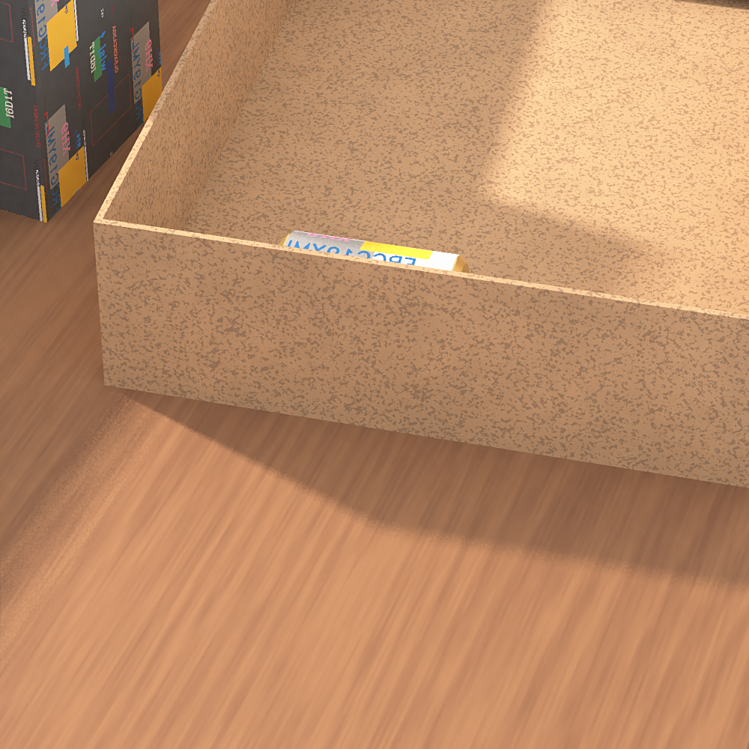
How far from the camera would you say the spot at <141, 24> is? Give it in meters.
1.62
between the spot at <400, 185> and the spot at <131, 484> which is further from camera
spot at <400, 185>
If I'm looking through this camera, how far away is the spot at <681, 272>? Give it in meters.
1.54
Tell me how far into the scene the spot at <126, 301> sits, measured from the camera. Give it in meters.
1.41
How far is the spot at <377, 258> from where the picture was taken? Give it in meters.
1.42
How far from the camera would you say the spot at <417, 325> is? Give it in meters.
1.37
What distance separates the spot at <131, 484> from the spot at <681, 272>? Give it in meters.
0.39
